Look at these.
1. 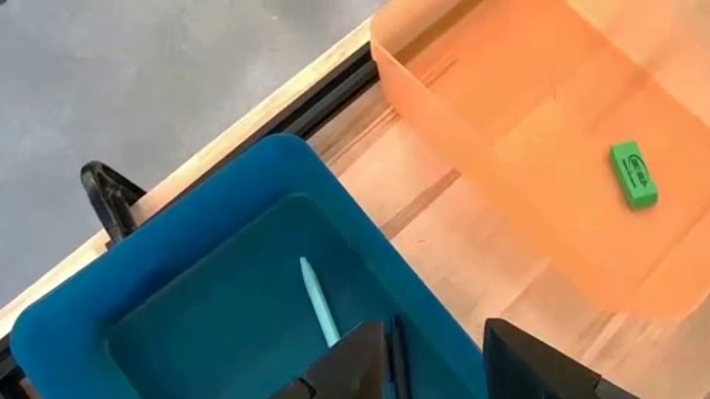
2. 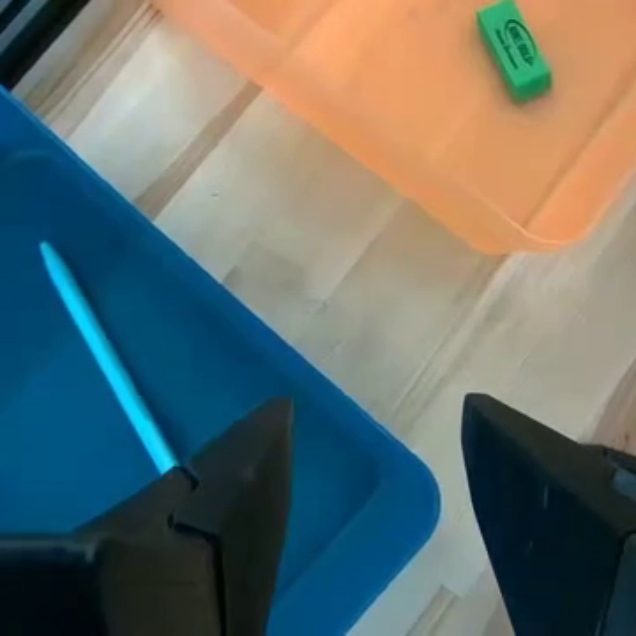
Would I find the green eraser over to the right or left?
Right
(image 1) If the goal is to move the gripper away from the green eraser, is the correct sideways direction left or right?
Left
